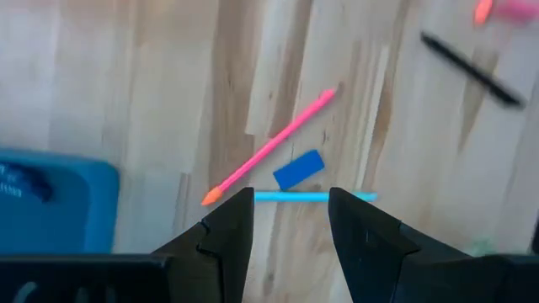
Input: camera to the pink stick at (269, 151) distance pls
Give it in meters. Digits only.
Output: 0.277
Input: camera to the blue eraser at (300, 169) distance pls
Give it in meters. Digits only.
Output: 0.281
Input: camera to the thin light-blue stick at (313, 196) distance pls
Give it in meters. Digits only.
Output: 0.285
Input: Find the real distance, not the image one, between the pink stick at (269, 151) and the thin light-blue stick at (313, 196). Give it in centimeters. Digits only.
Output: 6.6
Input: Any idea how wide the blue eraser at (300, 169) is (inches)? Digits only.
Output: 1.0
